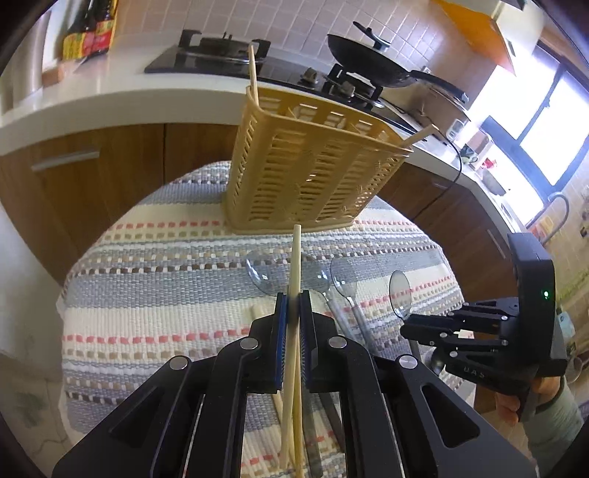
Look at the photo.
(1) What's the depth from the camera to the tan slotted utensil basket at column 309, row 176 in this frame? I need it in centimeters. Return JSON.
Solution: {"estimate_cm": 20.9}
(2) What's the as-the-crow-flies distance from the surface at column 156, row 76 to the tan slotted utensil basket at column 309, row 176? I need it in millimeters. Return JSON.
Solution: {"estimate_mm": 277}
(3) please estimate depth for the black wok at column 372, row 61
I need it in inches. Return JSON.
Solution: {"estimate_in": 17.1}
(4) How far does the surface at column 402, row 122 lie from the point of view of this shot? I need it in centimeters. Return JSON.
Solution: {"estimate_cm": 57.6}
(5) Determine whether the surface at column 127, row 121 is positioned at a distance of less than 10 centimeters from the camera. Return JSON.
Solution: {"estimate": false}
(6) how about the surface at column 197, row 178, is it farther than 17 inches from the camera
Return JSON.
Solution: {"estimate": false}
